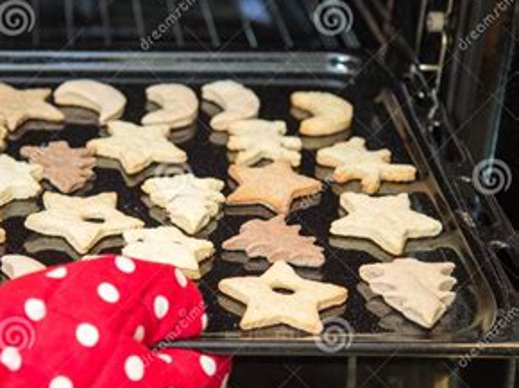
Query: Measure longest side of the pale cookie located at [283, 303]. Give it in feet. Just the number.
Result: 0.2
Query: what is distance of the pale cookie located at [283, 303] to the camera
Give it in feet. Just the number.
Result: 4.3
